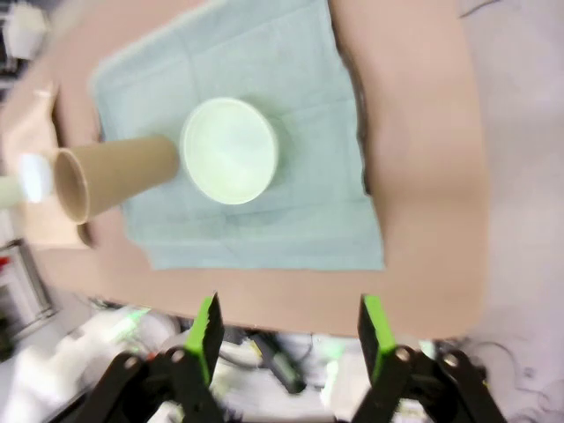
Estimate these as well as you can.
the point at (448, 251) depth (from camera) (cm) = 32
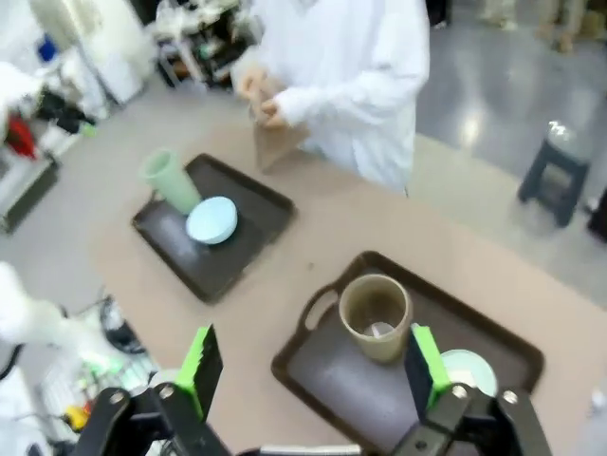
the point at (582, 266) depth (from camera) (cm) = 117
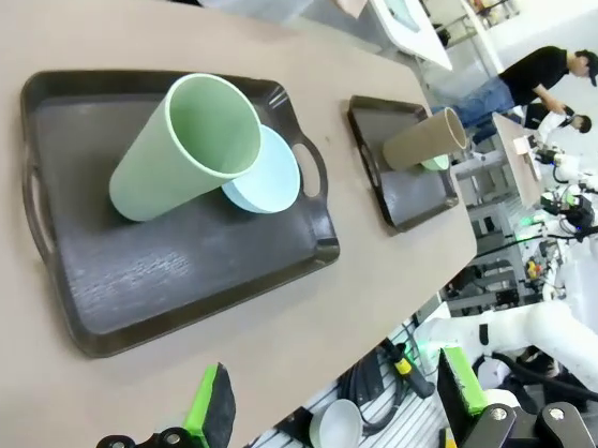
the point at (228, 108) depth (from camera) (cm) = 31
